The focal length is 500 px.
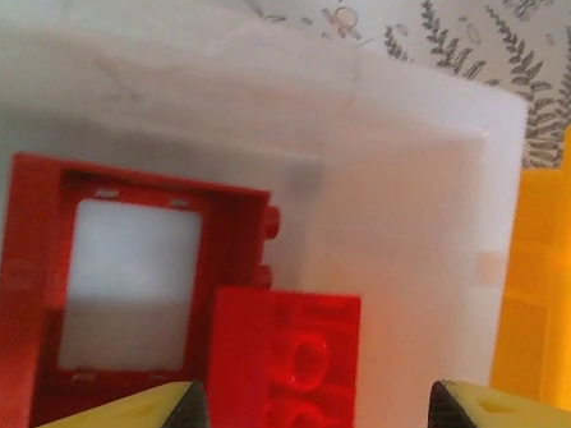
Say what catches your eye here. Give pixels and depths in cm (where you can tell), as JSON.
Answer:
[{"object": "white bin", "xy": [408, 171]}, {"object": "red brick", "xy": [293, 389], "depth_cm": 10.7}, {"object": "yellow bin", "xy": [561, 274], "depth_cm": 10.4}]

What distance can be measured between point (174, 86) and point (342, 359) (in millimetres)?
68

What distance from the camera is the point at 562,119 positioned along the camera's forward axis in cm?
20.5

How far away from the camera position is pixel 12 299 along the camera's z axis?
0.107 metres

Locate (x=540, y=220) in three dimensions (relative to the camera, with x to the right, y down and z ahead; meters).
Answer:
(0.058, 0.001, 0.110)

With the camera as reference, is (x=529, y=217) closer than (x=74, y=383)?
Yes

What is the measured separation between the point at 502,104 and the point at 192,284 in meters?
0.101

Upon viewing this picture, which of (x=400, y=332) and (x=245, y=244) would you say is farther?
(x=245, y=244)

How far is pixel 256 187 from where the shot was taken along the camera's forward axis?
6.33 inches

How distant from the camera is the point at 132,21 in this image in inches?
2.93

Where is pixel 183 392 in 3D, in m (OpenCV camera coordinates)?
(-0.017, 0.030, 0.084)

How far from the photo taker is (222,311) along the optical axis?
4.60 inches

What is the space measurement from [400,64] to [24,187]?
0.082m

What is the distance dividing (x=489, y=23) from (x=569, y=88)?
0.049 m

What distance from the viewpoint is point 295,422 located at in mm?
108

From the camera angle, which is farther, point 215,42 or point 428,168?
point 428,168

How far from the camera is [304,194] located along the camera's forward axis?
6.55 inches

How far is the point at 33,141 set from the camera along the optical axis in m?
0.139
